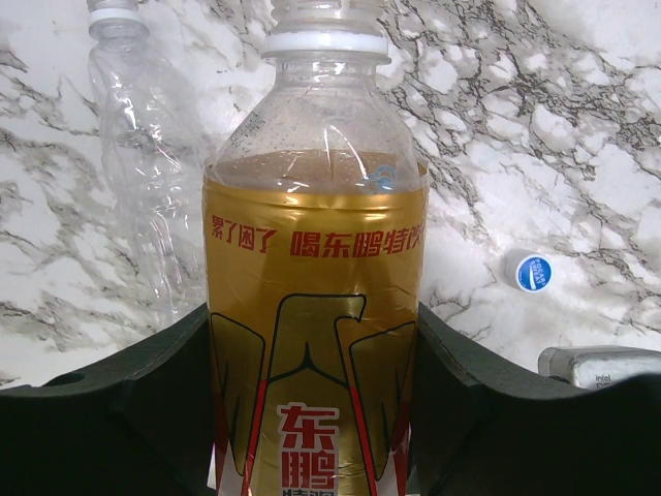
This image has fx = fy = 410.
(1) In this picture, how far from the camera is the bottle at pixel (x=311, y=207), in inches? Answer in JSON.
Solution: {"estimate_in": 3.7}
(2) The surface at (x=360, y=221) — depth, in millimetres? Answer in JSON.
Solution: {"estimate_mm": 97}
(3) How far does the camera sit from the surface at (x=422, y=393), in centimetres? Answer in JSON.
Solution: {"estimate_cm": 11.1}
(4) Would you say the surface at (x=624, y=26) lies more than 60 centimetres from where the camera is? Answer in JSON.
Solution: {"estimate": false}
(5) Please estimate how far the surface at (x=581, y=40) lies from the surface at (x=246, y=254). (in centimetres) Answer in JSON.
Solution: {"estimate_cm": 30.9}
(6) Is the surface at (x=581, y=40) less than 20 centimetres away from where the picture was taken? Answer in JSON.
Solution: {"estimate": false}
